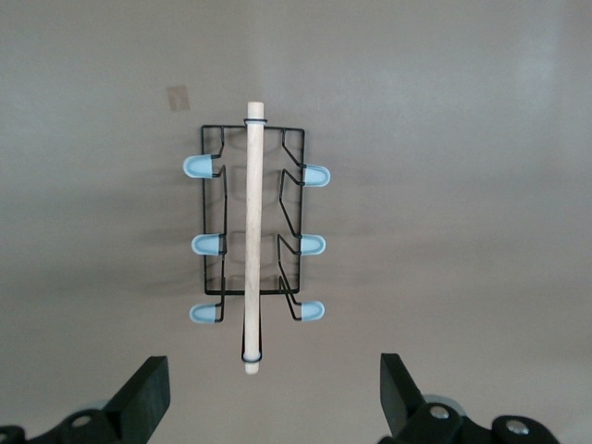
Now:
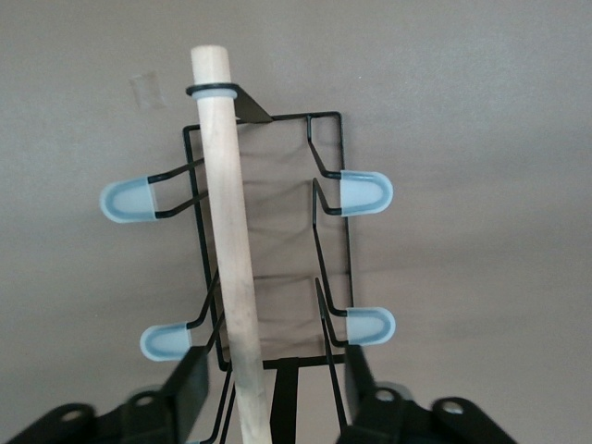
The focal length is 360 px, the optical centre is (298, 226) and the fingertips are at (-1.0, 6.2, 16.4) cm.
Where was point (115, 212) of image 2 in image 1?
[191, 172]
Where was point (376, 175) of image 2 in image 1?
[323, 168]
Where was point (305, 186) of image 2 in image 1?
[277, 173]
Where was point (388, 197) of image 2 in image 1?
[327, 178]
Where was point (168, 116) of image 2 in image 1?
[189, 115]
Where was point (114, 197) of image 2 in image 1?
[190, 164]
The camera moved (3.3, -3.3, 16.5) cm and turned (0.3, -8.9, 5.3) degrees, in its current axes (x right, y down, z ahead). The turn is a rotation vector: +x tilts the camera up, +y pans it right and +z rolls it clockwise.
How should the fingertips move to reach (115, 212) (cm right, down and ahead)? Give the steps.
Match in image 1: (191, 172)
Lens distortion: small
Corrected for the turn = (191, 172) rotated by (-0.3, 8.9, -5.3) degrees = (245, 183)
Parallax in x = 245 - 115 = 130 px
Pixels from centre = 245 - 298 = -53 px
Depth = (focal length * move right - pixels from centre * move ahead) / parallax = (360 * 3.3 - (-53) * 16.5) / 130 = (1188 - (-874.5)) / 130 = 2062.5 / 130 = 15.9 cm
Right of the camera = (x - centre x) * depth / focal length = (115 - 298) * 15.9 / 360 = -8.1 cm
Down from the camera = (y - centre y) * depth / focal length = (212 - 226) * 15.9 / 360 = -0.6 cm
From the fingertips = (right, down, depth) - fingertips = (-8.1, -0.6, 15.9) - (-1.0, 6.2, 16.4) = (-7.1, -6.8, -0.5) cm
Between the fingers? no
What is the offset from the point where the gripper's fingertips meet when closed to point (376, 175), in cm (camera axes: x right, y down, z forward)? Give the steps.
Match in image 1: (323, 168)
Lens distortion: small
Corrected for the turn = (323, 168) rotated by (-0.3, 8.9, -5.3) degrees = (375, 164)
Parallax in y = 164 - 175 = -11 px
Pixels from centre = 164 - 226 = -62 px
Depth = (focal length * move down - pixels from centre * move ahead) / parallax = (360 * (-3.3) - (-62) * 16.5) / (-11) = (-1188 - (-1023)) / (-11) = -165 / (-11) = 15.0 cm
Right of the camera = (x - centre x) * depth / focal length = (376 - 298) * 15.0 / 360 = 3.2 cm
Down from the camera = (y - centre y) * depth / focal length = (175 - 226) * 15.0 / 360 = -2.1 cm
From the fingertips = (right, down, depth) - fingertips = (3.2, -2.1, 15.0) - (-1.0, 6.2, 16.4) = (4.2, -8.3, -1.4) cm
Between the fingers? no
